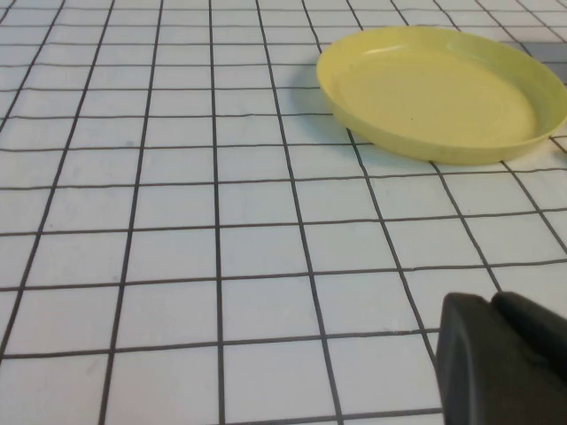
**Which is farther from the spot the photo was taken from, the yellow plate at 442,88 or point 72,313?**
the yellow plate at 442,88

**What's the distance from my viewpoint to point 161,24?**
52.3 centimeters

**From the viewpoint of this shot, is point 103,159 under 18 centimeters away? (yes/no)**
no

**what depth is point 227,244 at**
30.0 centimeters

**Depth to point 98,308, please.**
26.5 centimeters

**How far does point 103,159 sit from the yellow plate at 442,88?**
26.9 centimeters

